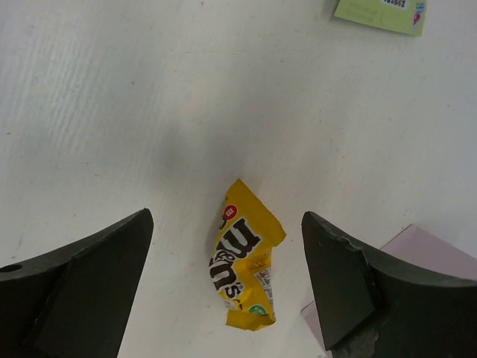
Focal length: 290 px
Q: how far left-right is the light green pouch relative to the hand
Measure in cm. A rough figure will do. Answer in a sentence.
A: Compared with the fingertips, the light green pouch sits off to the side by 13 centimetres right.
Q: Robot, how far are your fingertips from the yellow candy packet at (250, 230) (cm)? A rough figure will do. Answer in a sentence.
A: The Euclidean distance from the gripper fingertips to the yellow candy packet is 7 centimetres.
Q: How far forward until the jaws are level with the light green pouch (cm)? A rough figure will do. Answer in a sentence.
A: For the fingertips to be even with the light green pouch, the arm must advance 16 centimetres.
